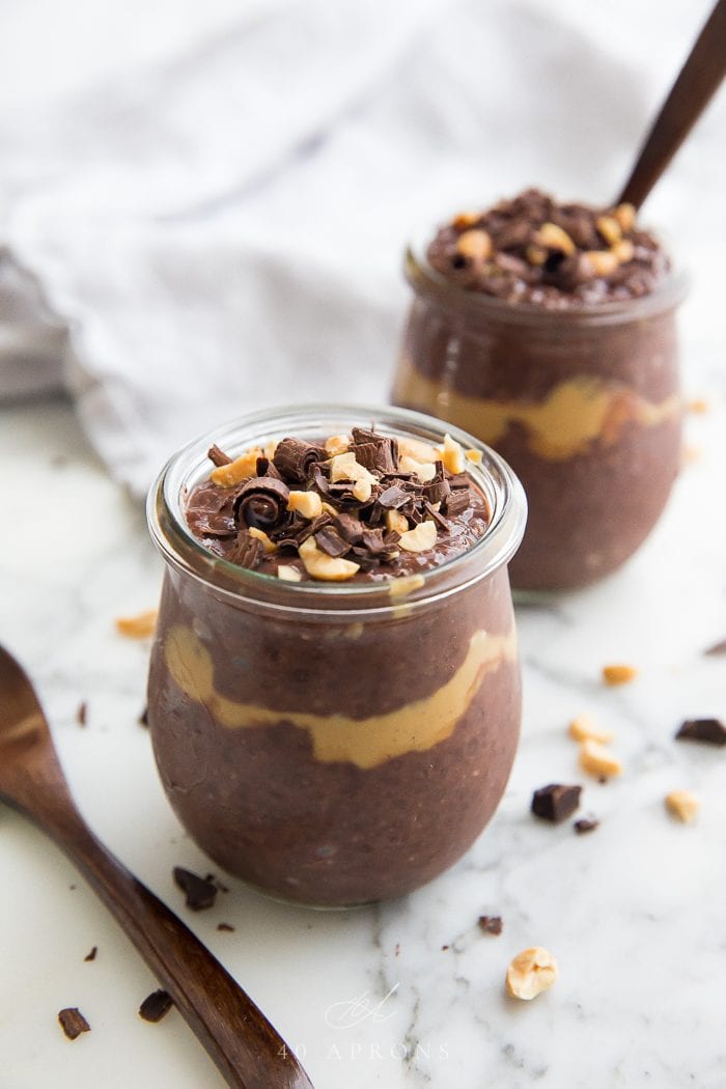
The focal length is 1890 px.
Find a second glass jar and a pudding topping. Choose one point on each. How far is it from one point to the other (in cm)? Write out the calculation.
Second glass jar: at (556, 413), depth ≈ 44.2 cm
Pudding topping: at (341, 507), depth ≈ 35.6 cm
Offset in the image plane ≈ 5.5 cm
Depth offset = 44.2 - 35.6 = 8.6 cm
Distance = √(offset in the image plane² + depth offset²) = √(5.5² + 8.6²) = 10.2 cm
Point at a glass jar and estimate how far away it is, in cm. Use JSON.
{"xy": [335, 694], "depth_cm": 34.2}
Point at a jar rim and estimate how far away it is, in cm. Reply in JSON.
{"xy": [310, 590], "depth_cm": 33.5}
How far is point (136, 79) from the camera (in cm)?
60.1
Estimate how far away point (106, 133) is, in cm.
60.0
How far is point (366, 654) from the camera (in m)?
0.341
